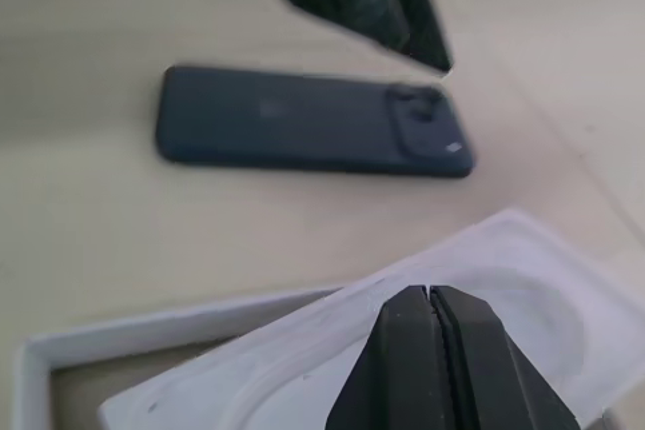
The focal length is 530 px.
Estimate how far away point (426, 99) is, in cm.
31.8
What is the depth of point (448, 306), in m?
0.08
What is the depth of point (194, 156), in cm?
24.7
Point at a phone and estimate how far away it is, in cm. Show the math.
Location: (363, 114)
Opposite edges: (159, 113), (465, 137)
Span in pixels = √((465 − 159)² + (137 − 113)²) = 307 px
True span ≈ 16.3 cm
Distance from the camera = focal length × true span / span in pixels = 530 × 16.3 / 307 = 28.1 cm
